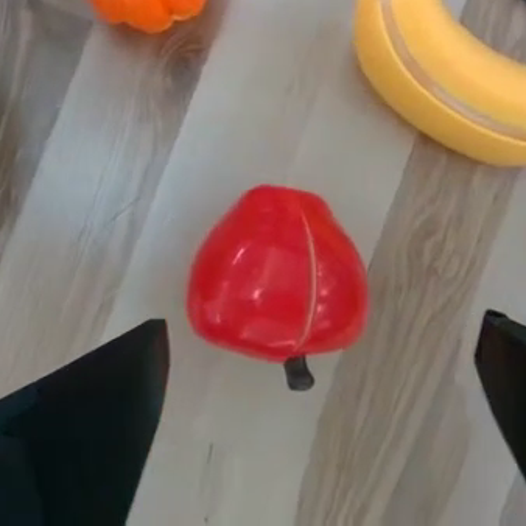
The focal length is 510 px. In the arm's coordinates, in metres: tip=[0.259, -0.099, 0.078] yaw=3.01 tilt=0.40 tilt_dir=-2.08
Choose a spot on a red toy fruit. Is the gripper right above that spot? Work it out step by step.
Red toy fruit: pixel (279, 277)
Going straight down, the gripper lands at: (290, 321)
Offset right in the picture ≈ -0.004 m
Offset up in the picture ≈ 0.013 m
Picture right, in the arm's axes = (cos(yaw), sin(yaw)) = (cos(3.01), sin(3.01)) = (-0.991, 0.131)
Picture up, in the arm's axes = (-sin(yaw), cos(yaw)) = (-0.131, -0.991)
Move = offset right · picture right + offset up · picture up = -0.004 · (-0.991, 0.131) + 0.013 · (-0.131, -0.991) = (0.002, -0.013) m
Goal = tip + move = (0.259, -0.099) + (0.002, -0.013) = (0.261, -0.112) m
Distance to move = √(0.002² + (-0.013)²) = 0.013 m
Lined up (within 0.02 m)? 0.013 < 0.02, so yes
